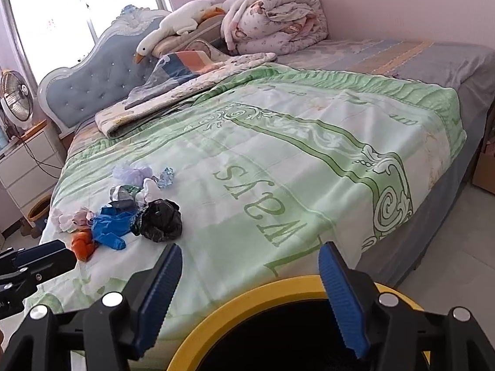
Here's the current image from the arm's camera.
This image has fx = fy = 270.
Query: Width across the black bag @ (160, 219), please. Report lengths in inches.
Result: I'd estimate 2.5 in.
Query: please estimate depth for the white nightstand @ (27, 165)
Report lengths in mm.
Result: Estimated at 1543 mm.
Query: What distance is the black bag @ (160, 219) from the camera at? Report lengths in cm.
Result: The black bag @ (160, 219) sits about 35.0 cm away.
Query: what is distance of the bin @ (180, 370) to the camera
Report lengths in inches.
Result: It's about 8.3 in away.
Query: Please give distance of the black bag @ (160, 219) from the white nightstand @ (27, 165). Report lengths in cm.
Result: Best guess: 201.3 cm.
